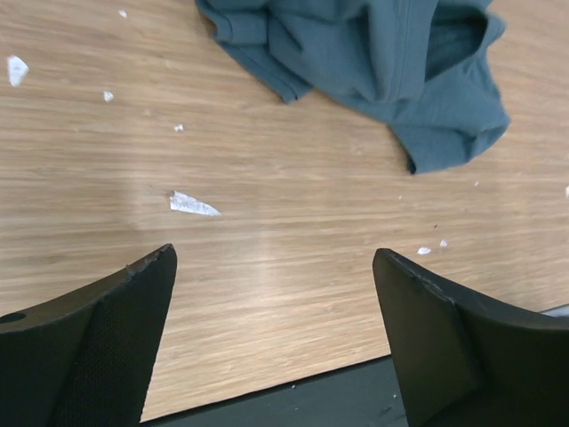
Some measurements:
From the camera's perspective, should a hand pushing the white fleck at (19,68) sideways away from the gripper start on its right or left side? Right
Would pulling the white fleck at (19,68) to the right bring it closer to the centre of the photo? Yes
